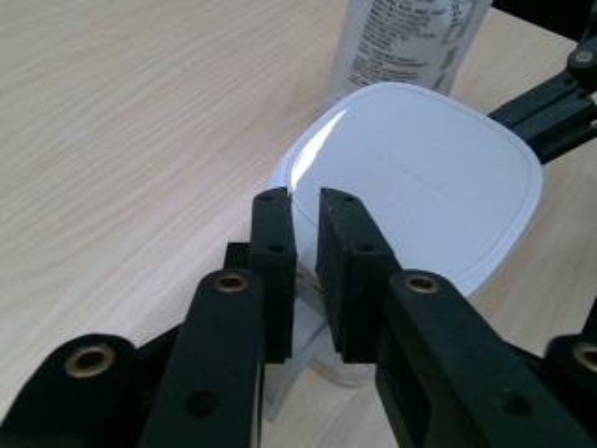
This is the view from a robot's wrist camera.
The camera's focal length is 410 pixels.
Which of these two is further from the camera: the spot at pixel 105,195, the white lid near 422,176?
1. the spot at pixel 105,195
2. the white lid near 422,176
1
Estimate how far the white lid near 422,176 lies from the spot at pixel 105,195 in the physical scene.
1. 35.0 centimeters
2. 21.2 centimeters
2
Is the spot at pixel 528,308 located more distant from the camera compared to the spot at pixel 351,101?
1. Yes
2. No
1
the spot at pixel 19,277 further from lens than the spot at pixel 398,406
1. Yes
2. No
1
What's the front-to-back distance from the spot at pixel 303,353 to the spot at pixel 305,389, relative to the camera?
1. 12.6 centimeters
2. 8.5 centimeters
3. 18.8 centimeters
2
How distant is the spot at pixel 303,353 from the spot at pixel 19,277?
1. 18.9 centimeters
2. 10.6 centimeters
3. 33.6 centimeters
1
